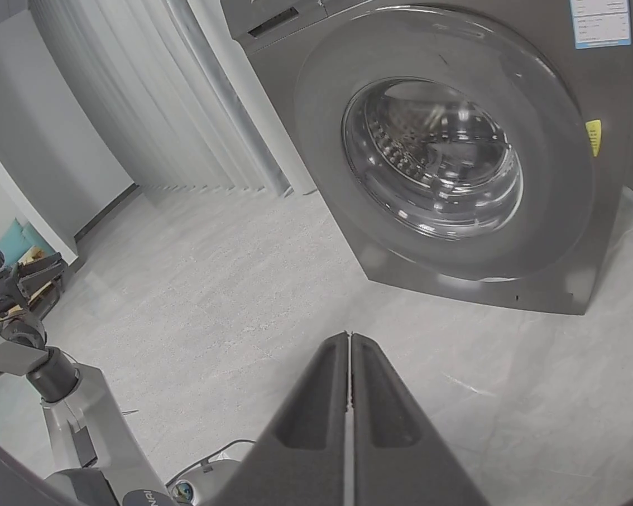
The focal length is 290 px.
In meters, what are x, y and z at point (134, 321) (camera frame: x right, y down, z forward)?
(-0.919, 0.382, 1.382)

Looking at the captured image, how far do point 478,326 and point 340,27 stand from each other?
27.67 inches

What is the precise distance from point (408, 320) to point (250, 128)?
1066mm

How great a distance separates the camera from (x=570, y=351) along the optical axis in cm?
49.9

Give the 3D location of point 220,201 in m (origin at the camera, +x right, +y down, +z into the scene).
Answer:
(-0.655, -0.335, 1.917)

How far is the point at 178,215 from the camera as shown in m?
2.096

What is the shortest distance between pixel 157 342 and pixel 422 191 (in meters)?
1.212

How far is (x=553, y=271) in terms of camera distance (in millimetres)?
464

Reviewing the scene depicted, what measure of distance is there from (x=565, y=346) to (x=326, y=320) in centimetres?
63.2

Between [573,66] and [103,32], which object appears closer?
[573,66]

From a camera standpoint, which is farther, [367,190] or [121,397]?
[121,397]

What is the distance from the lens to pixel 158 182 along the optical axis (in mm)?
2757

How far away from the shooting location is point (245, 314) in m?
1.074

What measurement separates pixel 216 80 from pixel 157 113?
2.922 feet

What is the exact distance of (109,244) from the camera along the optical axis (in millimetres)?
2464

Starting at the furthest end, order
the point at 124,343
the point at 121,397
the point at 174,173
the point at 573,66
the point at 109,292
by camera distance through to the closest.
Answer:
the point at 174,173, the point at 109,292, the point at 124,343, the point at 121,397, the point at 573,66

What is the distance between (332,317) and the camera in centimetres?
89.0

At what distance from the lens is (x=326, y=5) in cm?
30.0

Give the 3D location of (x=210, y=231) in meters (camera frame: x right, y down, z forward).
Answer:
(-0.620, -0.108, 1.668)

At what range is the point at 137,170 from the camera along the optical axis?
2942 millimetres

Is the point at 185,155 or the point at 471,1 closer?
the point at 471,1

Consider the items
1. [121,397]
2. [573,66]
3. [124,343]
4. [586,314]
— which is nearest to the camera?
[573,66]

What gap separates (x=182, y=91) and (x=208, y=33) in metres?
0.539
